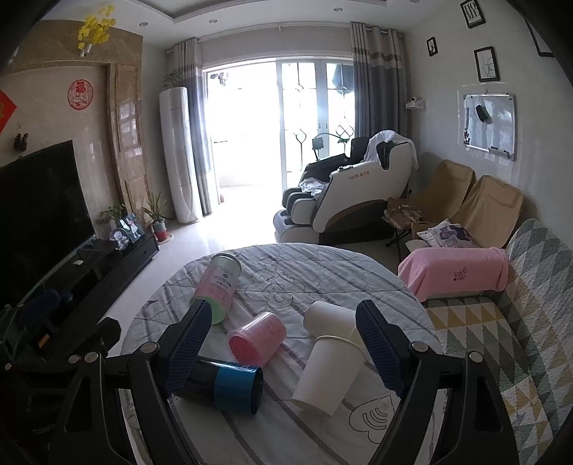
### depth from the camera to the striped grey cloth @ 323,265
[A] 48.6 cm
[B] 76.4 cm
A

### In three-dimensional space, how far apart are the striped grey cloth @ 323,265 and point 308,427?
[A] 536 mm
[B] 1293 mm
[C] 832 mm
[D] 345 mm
D

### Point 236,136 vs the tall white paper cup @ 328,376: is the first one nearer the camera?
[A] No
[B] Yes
A

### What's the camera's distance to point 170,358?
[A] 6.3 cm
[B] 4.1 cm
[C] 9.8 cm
A

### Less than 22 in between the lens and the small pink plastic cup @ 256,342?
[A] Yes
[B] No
A

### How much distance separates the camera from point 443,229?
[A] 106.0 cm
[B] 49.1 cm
A

